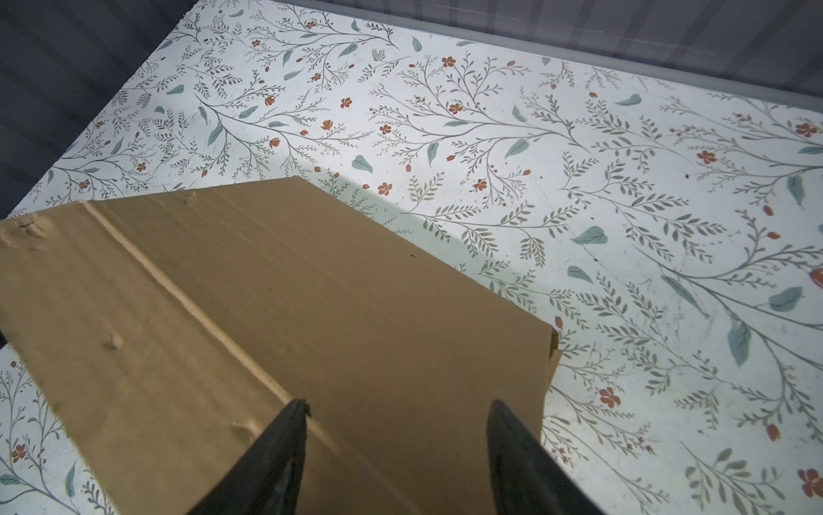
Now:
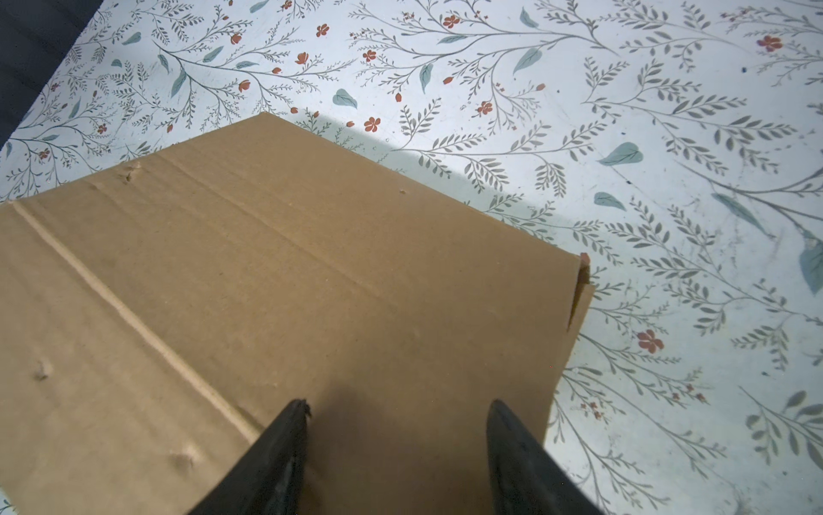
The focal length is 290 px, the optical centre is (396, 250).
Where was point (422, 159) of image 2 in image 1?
[426, 223]
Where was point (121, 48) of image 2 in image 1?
[165, 97]
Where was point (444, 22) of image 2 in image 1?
[449, 108]
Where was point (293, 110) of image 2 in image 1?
[317, 169]
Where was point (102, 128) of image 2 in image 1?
[141, 166]
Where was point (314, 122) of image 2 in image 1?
[335, 182]
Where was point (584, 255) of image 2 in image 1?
[558, 319]
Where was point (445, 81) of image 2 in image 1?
[448, 158]
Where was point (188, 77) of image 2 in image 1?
[224, 130]
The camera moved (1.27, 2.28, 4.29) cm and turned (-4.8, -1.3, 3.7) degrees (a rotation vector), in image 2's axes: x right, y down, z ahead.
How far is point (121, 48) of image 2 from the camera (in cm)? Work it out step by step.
Same point in image 1: (165, 97)
Lens distortion: small, but non-square pixels can throw off triangulation
Depth ≈ 40.1 cm
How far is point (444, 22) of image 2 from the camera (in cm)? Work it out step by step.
Same point in image 1: (449, 108)
Lens distortion: small, but non-square pixels can throw off triangulation
Depth ≈ 30.0 cm
